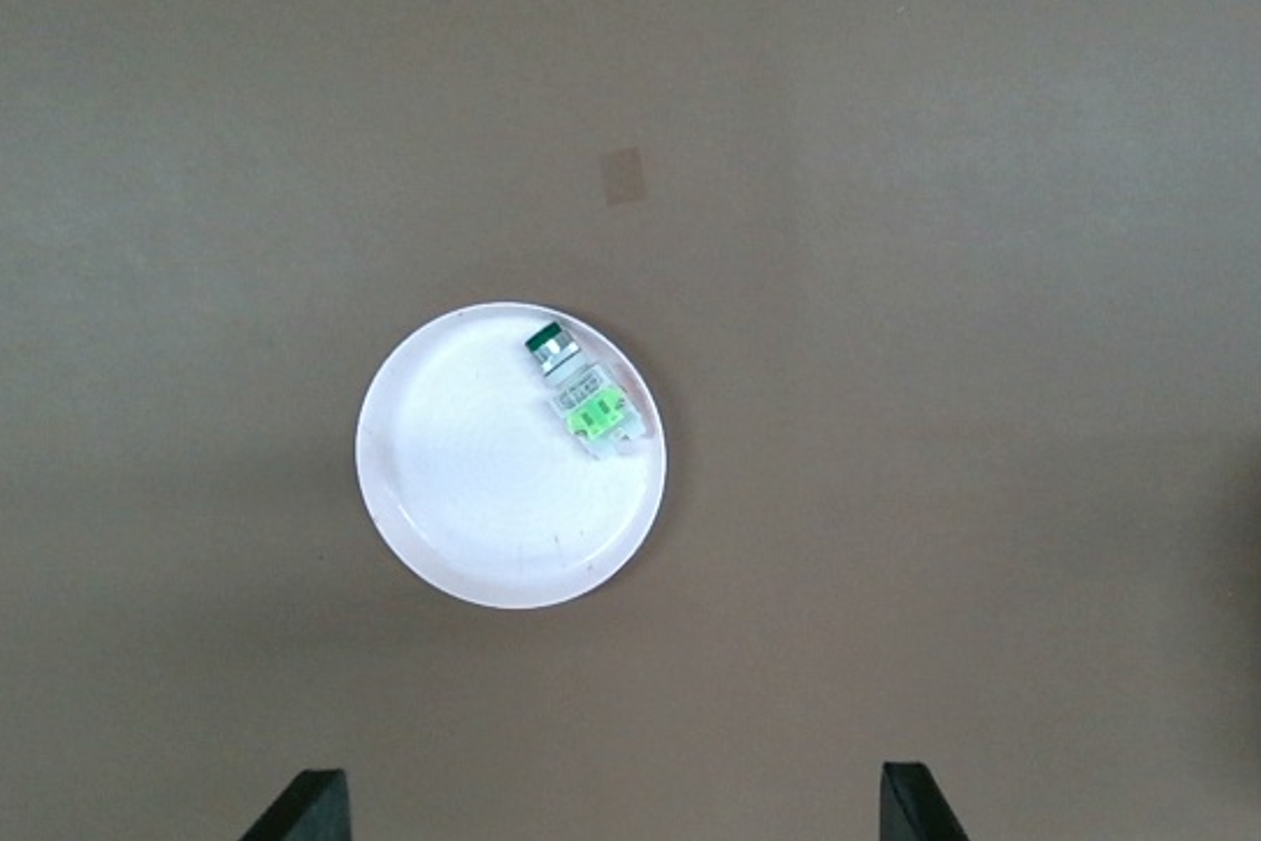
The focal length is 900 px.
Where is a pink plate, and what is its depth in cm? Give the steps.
Location: (486, 516)
Endpoints: (400, 344), (622, 566)
Apparent size = √((622 − 400)² + (566 − 344)²) = 314 px
Actual size ≈ 18.8 cm
Depth = focal length × actual size / apparent size = 900 × 18.8 / 314 = 53.9 cm
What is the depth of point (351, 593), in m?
0.574
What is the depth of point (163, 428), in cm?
55.9
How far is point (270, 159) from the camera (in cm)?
53.0
